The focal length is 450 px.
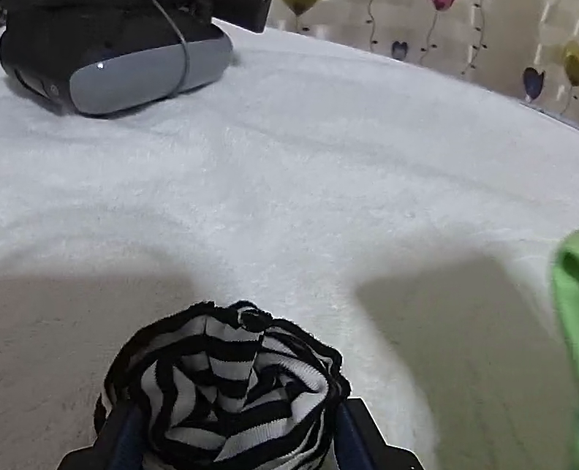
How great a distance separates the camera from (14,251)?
154 mm

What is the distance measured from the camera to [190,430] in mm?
103

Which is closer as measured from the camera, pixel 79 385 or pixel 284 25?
pixel 79 385

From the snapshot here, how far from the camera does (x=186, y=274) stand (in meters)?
0.165

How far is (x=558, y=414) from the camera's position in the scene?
6.11 inches

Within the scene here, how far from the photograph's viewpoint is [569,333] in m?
0.083

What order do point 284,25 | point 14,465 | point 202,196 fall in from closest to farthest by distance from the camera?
point 14,465
point 202,196
point 284,25

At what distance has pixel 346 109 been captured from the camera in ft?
0.993

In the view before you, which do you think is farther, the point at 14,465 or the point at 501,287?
the point at 501,287

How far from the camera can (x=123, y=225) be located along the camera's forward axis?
17.7cm

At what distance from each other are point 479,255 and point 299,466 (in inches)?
6.08

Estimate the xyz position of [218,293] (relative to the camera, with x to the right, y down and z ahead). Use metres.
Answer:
(-0.026, 0.021, 0.162)

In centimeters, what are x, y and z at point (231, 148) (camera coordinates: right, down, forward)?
(-3.0, -4.6, 23.4)

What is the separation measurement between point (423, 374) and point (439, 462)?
34 millimetres

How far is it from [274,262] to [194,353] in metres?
0.072

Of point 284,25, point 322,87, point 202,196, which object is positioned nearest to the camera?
point 202,196

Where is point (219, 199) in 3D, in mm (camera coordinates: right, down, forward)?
(-31, -16, 202)

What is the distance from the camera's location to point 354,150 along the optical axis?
26.1 centimetres

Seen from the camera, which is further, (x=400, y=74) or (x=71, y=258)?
(x=400, y=74)

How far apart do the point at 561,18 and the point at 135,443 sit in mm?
721

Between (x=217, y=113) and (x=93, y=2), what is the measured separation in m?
0.100

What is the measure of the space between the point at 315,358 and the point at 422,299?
0.271ft

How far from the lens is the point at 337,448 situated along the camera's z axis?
109 mm
